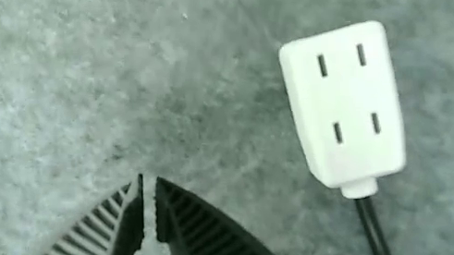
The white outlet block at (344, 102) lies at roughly 12 centimeters from the camera.
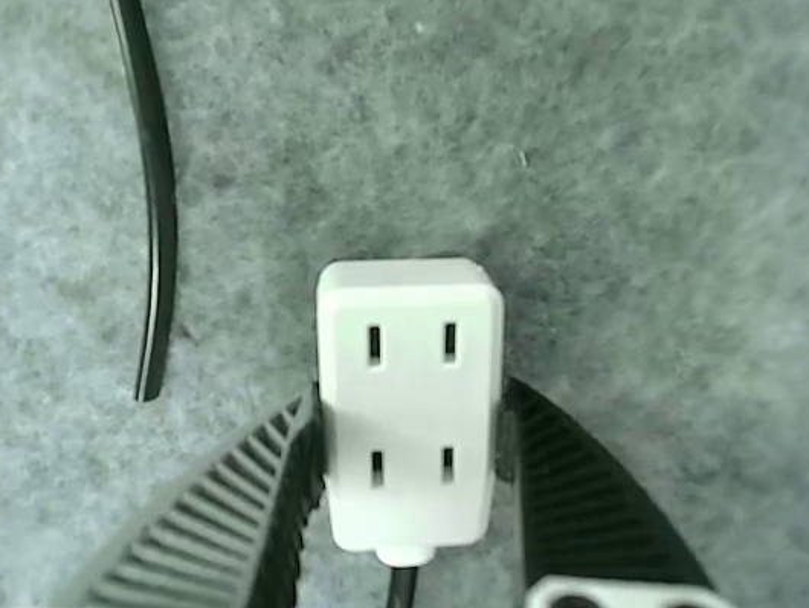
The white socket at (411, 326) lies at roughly 10 centimeters from the camera.
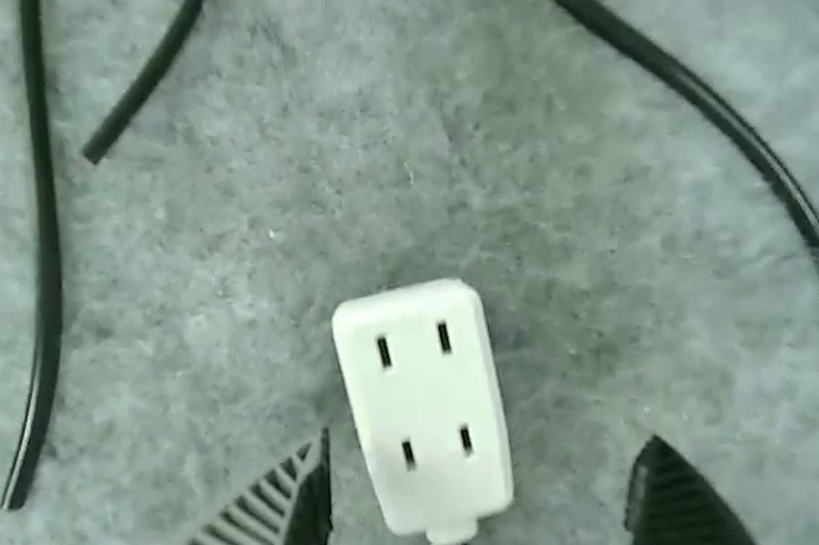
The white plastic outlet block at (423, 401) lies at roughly 12 centimeters from the camera.
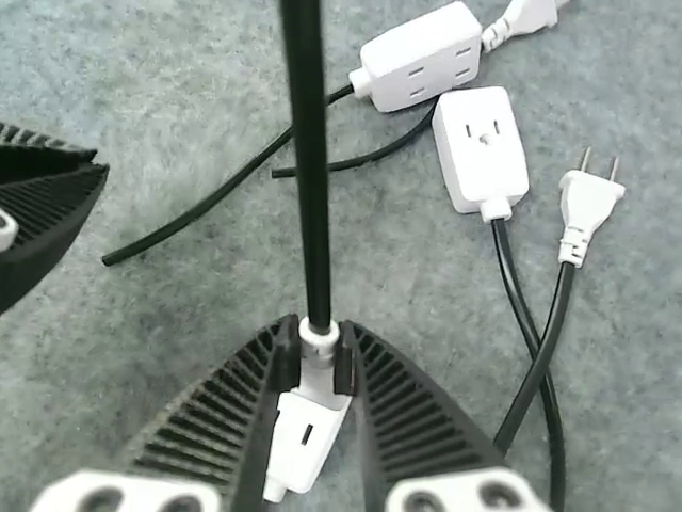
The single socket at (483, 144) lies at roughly 20 centimeters from the camera.
